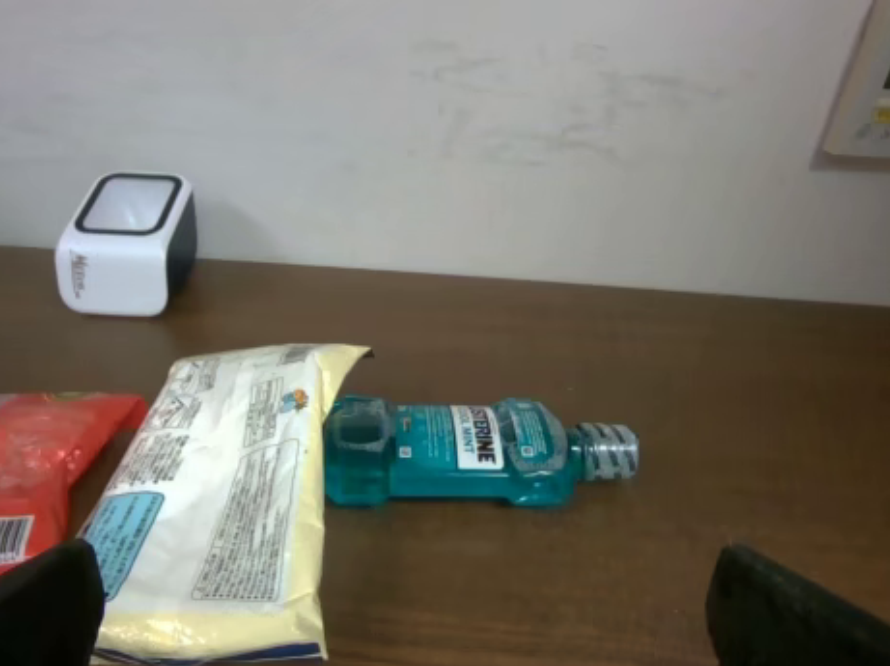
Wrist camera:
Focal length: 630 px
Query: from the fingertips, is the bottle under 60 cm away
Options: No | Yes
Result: Yes
